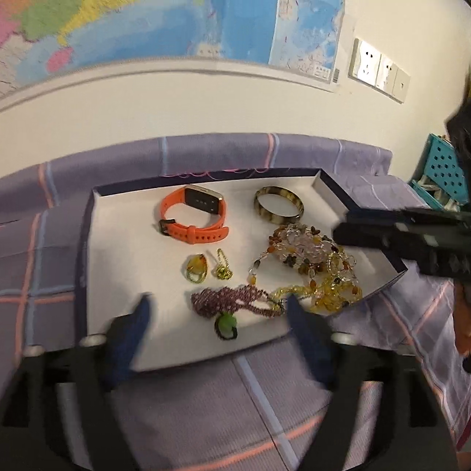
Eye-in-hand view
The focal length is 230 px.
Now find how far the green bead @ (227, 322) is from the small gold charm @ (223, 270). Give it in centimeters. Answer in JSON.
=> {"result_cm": 5}
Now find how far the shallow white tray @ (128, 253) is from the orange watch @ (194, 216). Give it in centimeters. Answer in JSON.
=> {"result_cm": 8}
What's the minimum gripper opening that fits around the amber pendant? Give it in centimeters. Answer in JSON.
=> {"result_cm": 2}
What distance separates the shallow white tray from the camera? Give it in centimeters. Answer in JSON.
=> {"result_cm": 19}
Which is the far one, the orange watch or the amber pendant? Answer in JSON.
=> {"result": "orange watch"}
